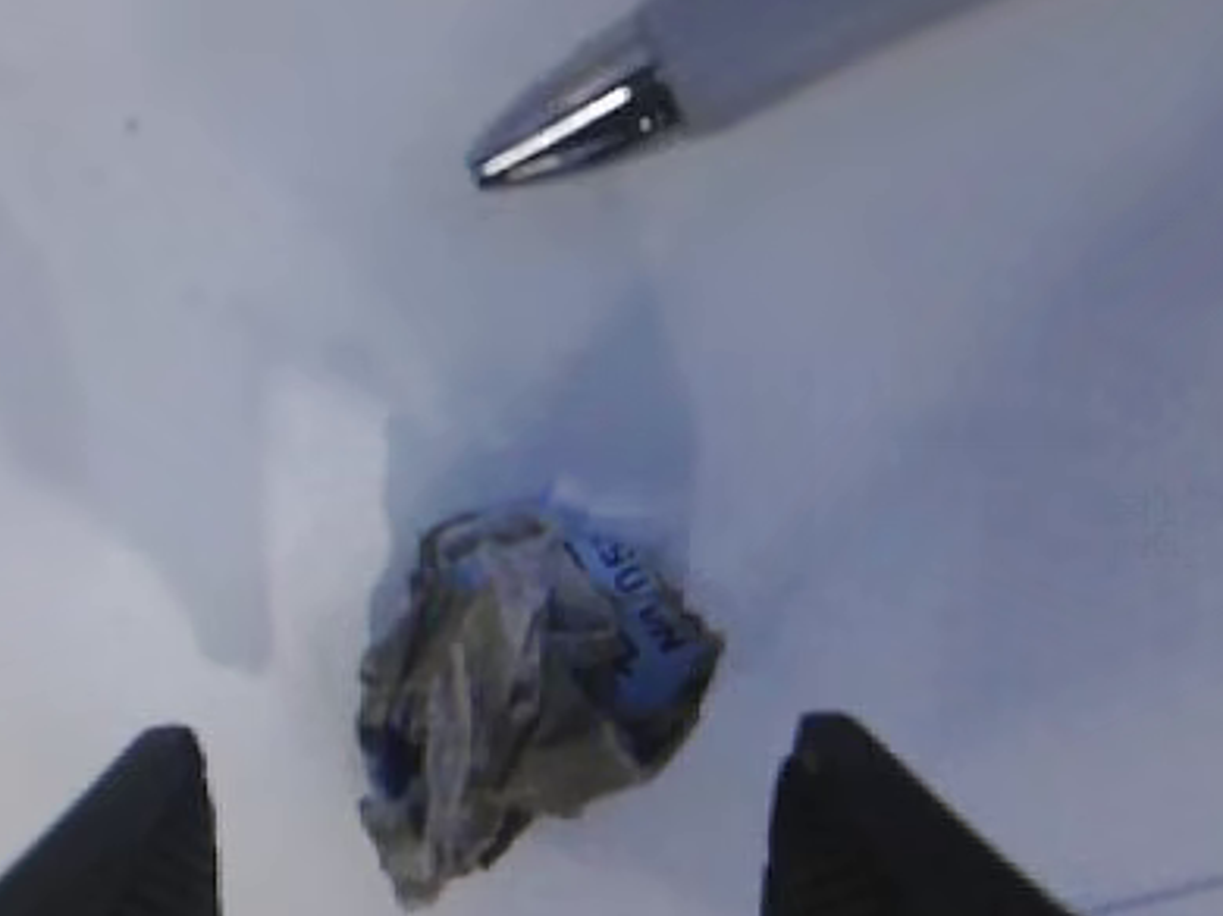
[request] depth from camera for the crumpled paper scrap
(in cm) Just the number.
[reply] 12.6
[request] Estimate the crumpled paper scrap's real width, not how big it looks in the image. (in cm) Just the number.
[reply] 3.0
